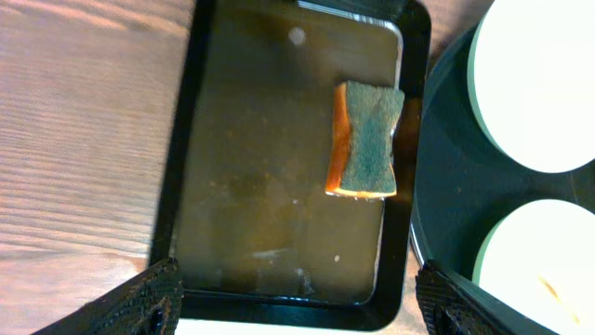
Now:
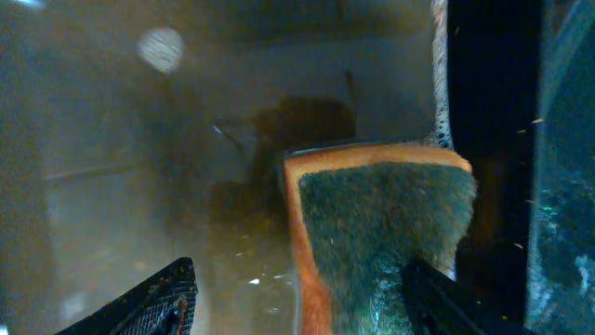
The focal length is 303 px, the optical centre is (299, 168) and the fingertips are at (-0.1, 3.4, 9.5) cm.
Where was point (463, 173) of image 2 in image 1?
[399, 99]
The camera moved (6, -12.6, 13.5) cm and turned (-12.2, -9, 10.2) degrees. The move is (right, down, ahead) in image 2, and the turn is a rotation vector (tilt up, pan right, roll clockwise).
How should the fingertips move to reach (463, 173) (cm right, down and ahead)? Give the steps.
Same point in image 1: (399, 99)
Lens distortion: small
Without the rotation = (399, 99) rotated by (12.2, 9, -10.2) degrees = (444, -6)
Parallax in y = -6 - 173 = -179 px
Pixels from centre = -6 - 168 = -174 px
Depth = (focal length * move down - pixels from centre * move ahead) / parallax = (303 * (-12.6) - (-174) * 13.5) / (-179) = (-3817.8 - (-2349)) / (-179) = -1468.8 / (-179) = 8.2 cm
Right of the camera = (x - centre x) * depth / focal length = (463 - 299) * 8.2 / 303 = 4.4 cm
Down from the camera = (y - centre y) * depth / focal length = (173 - 168) * 8.2 / 303 = 0.1 cm
Offset = (right, down, depth) - fingertips = (4.4, 0.1, 8.2) - (-0.1, 3.4, 9.5) = (4.5, -3.3, -1.3) cm
Between the fingers? no
